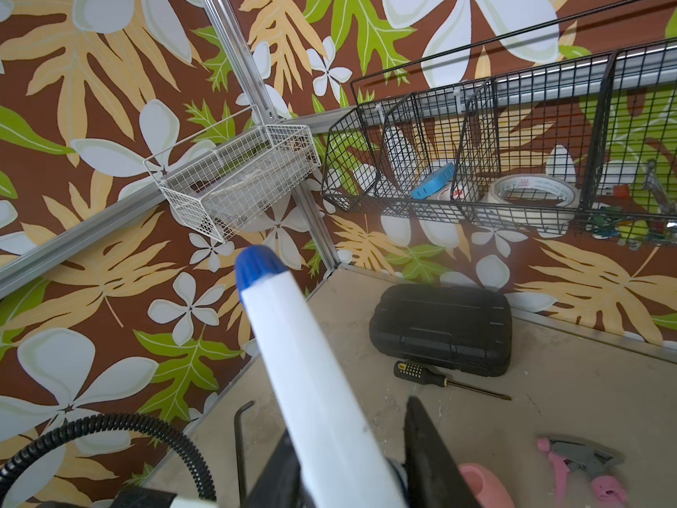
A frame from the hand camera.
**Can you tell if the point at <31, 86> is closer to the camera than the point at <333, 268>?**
yes

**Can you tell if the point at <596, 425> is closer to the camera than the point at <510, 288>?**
yes

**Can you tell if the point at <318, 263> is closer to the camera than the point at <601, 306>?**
no

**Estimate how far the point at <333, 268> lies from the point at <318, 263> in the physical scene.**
approx. 5 cm

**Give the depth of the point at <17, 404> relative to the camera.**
approx. 47 cm

